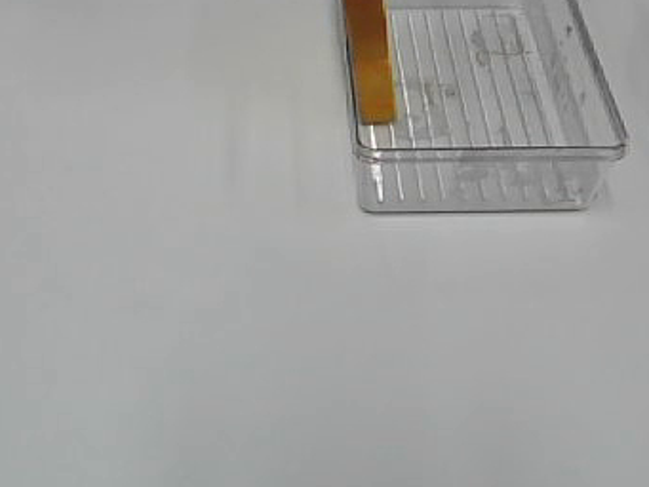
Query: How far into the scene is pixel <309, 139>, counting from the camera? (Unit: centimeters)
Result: Depth: 51.7 centimetres.
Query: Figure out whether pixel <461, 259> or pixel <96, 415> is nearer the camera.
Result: Pixel <96, 415> is closest.
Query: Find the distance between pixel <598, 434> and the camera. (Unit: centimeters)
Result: Maybe 40.6 centimetres.
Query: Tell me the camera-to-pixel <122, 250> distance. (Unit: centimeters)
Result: Looks like 46.0 centimetres.
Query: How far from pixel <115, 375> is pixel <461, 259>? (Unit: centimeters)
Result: Roughly 17.6 centimetres.
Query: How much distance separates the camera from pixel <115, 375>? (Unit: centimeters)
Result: Looks like 41.4 centimetres.
